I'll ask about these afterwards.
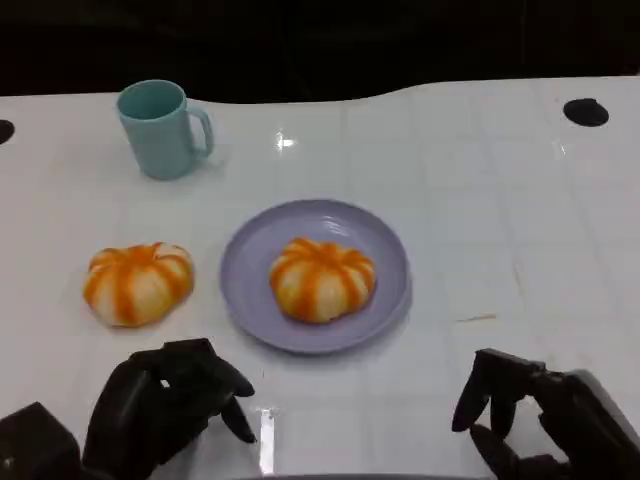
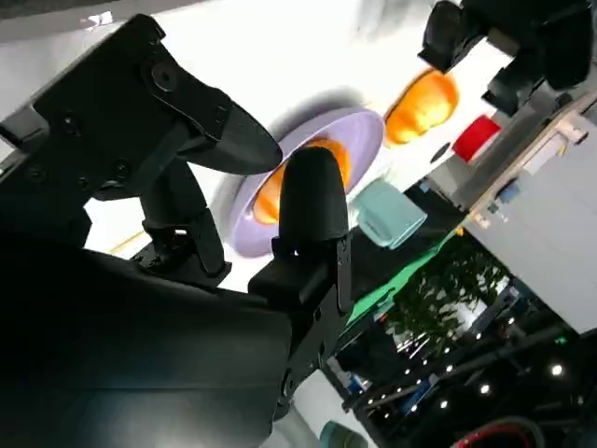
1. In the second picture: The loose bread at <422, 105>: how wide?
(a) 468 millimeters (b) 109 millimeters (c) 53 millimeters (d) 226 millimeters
(c) 53 millimeters
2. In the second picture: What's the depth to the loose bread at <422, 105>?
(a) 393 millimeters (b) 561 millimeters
(a) 393 millimeters
